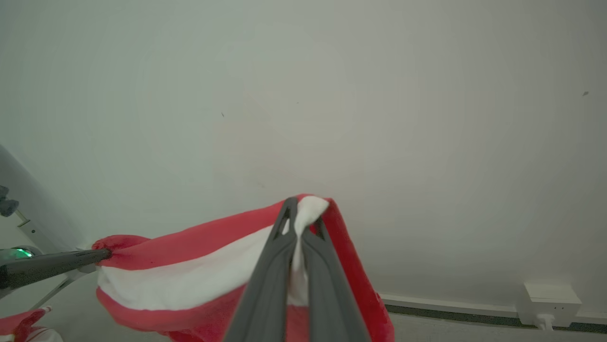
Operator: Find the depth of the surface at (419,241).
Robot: Approximately 47.0 centimeters.
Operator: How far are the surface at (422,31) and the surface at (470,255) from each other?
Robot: Roughly 40.4 centimeters.
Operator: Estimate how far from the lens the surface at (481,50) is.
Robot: Its depth is about 30.0 centimeters.
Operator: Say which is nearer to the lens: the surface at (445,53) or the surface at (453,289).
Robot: It's the surface at (445,53).
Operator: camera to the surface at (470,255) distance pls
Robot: Looks like 44.8 centimeters.
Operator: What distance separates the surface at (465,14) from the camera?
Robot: The depth is 29.0 centimeters.
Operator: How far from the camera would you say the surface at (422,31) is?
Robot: That's 31.4 centimeters.
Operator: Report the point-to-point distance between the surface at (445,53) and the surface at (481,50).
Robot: 4.2 centimeters or so.
